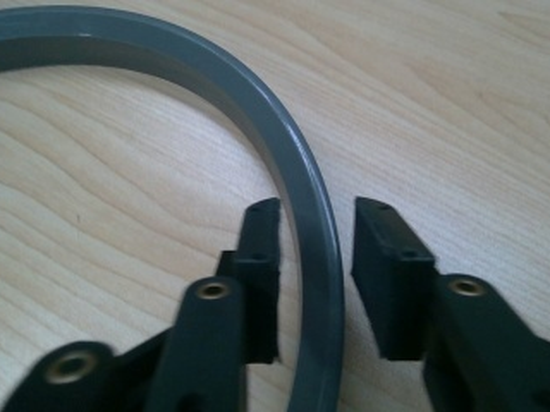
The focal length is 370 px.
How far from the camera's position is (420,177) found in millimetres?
141

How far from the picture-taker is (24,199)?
0.150 metres

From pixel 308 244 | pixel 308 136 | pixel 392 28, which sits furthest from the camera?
pixel 392 28

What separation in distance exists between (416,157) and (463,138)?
0.022 meters

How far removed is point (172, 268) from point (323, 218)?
60mm

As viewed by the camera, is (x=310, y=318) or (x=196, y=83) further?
(x=196, y=83)

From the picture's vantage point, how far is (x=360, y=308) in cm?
10.2

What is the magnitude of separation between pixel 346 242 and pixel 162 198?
73 millimetres

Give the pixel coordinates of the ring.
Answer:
(179, 47)

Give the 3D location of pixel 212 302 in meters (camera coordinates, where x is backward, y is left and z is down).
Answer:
(-0.066, 0.011, 0.017)

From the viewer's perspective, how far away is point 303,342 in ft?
0.300

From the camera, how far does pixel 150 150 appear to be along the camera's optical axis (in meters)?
0.156

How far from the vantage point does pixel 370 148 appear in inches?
5.86

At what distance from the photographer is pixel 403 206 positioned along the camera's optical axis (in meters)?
0.137

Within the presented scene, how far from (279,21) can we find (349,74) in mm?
49

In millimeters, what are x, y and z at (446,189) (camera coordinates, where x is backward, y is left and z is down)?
(-138, -64, -6)

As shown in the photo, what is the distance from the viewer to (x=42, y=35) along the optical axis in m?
0.169

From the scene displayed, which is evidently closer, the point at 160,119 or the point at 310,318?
the point at 310,318
